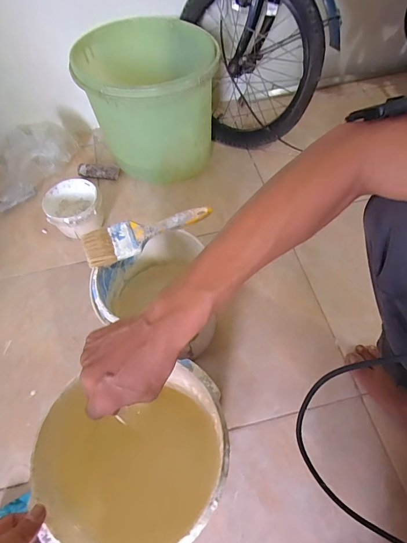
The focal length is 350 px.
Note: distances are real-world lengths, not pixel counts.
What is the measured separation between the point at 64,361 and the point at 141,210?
1.193 feet

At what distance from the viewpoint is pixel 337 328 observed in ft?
2.027

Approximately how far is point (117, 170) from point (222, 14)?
40.1cm

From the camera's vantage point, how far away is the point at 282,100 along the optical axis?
93.2cm

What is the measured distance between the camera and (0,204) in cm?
81.3

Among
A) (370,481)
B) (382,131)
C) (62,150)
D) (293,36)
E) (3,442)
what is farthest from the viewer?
(62,150)

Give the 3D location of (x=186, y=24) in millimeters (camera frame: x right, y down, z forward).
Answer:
(-34, -504, 712)

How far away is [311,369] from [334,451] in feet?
0.399

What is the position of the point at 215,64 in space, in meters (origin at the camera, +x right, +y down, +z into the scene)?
(0.022, -0.376, 0.632)

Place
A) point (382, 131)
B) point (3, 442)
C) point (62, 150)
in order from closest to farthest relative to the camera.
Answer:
point (382, 131) → point (3, 442) → point (62, 150)

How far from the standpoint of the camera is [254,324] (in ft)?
2.087

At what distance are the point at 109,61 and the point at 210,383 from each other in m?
0.724

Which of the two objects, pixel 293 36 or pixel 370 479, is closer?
pixel 370 479

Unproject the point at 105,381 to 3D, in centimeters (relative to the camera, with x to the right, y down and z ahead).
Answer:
(-8.7, 9.8, 30.9)

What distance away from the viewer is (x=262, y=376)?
1.912 ft

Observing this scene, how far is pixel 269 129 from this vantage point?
2.660 ft

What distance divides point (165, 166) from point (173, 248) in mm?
260

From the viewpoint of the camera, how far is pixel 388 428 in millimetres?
516

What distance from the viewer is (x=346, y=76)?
0.949m

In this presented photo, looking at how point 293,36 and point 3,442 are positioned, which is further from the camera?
point 293,36

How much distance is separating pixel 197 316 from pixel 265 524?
14.29 inches

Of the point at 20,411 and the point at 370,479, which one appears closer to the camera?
the point at 370,479

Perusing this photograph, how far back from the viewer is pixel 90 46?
0.736m
